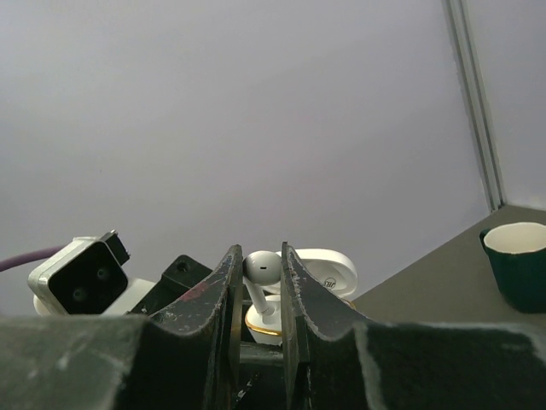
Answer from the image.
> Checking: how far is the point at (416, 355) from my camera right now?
roughly 3 centimeters
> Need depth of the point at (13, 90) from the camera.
roughly 48 centimeters
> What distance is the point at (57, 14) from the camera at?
roughly 48 centimeters
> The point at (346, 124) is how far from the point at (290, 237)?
roughly 25 centimeters
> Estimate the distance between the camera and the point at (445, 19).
roughly 69 centimeters
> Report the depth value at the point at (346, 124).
roughly 66 centimeters
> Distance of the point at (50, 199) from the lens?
roughly 52 centimeters
